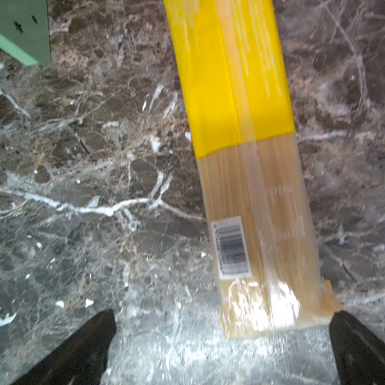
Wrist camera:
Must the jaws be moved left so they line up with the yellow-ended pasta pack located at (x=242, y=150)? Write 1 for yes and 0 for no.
0

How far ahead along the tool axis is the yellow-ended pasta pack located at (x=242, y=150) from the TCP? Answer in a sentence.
The approach-axis offset between the TCP and the yellow-ended pasta pack located at (x=242, y=150) is 8.9 centimeters.

